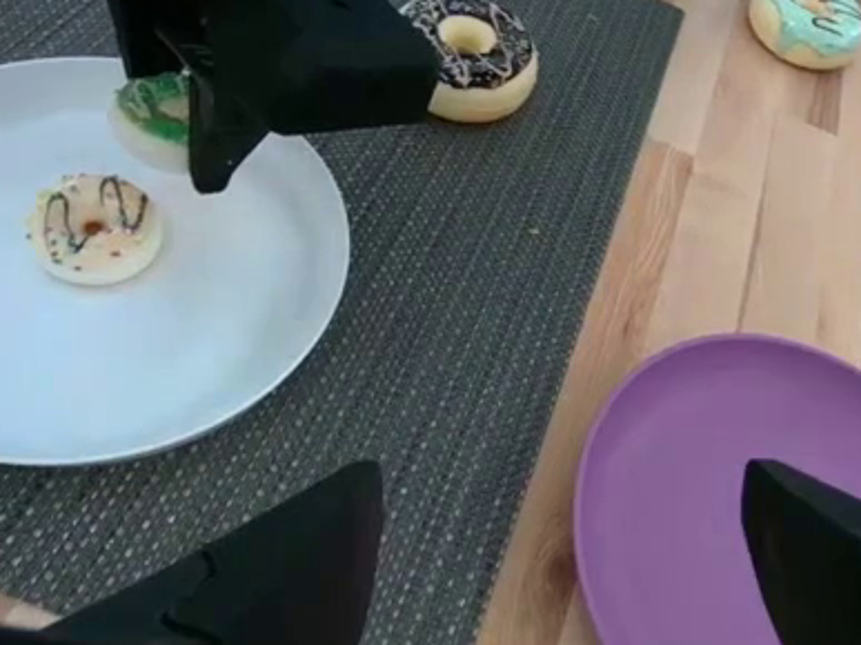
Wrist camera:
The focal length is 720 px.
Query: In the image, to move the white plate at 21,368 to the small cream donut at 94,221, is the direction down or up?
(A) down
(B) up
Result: B
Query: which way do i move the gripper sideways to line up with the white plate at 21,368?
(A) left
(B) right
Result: A
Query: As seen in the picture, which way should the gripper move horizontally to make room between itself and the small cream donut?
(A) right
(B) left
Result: A
